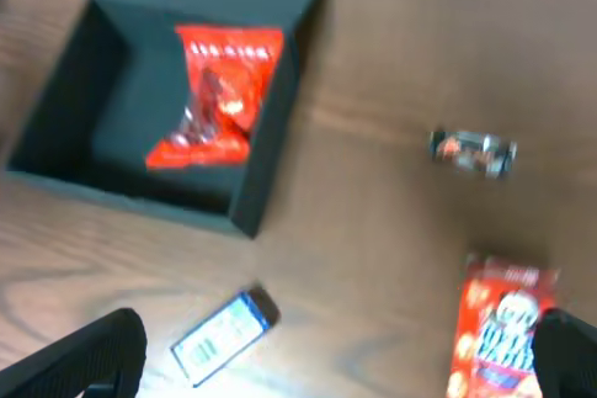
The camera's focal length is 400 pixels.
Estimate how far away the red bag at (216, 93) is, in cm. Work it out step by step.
Actual size: about 12.9 cm
Endpoints: (201, 164), (231, 28)
Size in the image = sqrt((231 - 201)^2 + (164 - 28)^2) = 139 px
Depth = focal length * actual size / size in the image = 400 * 12.9 / 139 = 37.1 cm
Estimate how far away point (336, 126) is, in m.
0.41
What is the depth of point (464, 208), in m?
0.39
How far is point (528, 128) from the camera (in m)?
0.41
